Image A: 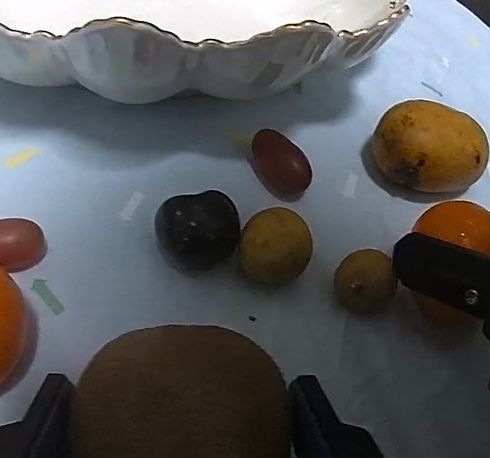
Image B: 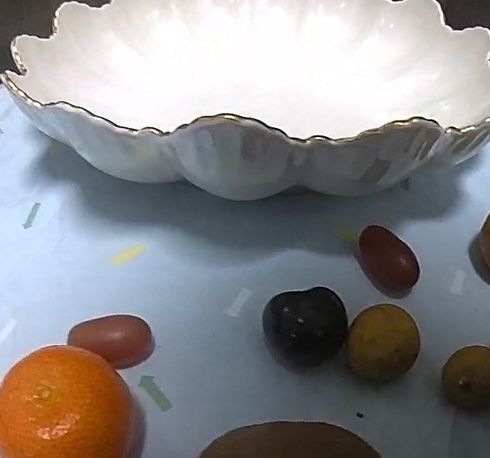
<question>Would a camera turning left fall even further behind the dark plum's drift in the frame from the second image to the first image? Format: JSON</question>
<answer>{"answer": "no"}</answer>
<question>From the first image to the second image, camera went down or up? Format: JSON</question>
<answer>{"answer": "up"}</answer>
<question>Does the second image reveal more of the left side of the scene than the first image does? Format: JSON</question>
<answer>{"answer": "yes"}</answer>
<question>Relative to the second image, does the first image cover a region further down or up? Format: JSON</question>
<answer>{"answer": "down"}</answer>
